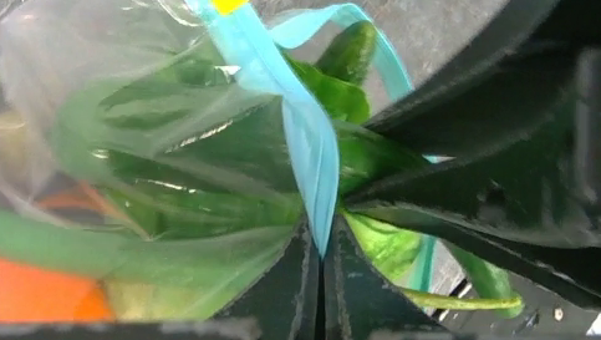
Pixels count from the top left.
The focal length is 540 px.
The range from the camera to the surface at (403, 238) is 18.2 cm.
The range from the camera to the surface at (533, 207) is 8.4 cm.
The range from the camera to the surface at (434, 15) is 45.7 cm.
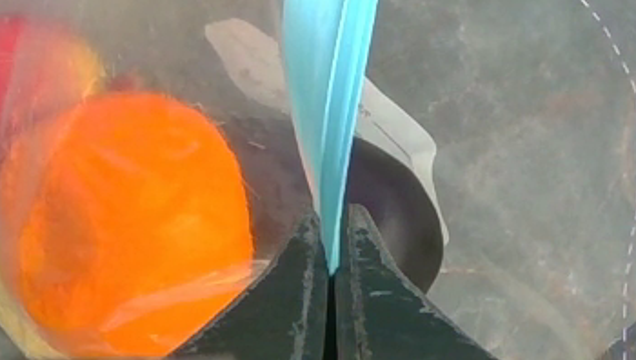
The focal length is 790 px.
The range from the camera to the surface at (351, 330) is 9.1 cm.
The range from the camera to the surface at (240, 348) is 8.6 cm.
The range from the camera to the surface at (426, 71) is 41.8 cm.
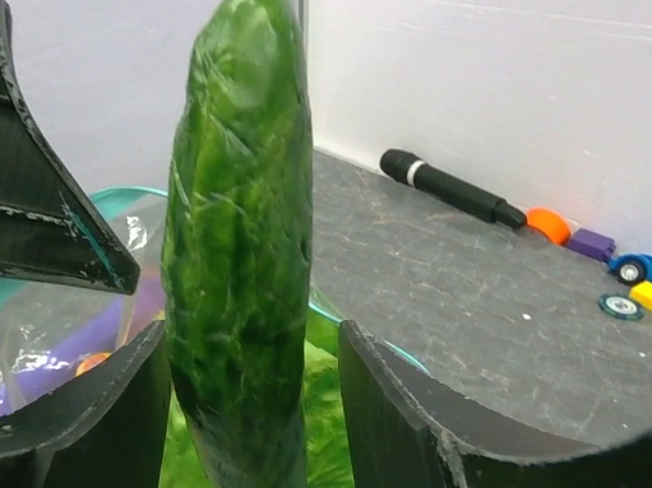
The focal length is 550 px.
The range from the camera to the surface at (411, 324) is 54.1 cm.
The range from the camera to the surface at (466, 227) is 70.3 cm.
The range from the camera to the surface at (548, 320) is 55.5 cm.
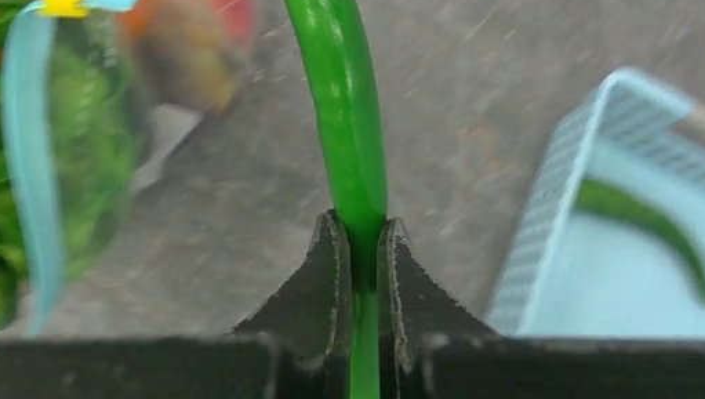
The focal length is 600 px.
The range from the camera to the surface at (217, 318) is 39.8 cm.
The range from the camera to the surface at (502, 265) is 43.9 cm.
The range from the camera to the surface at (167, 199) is 40.4 cm.
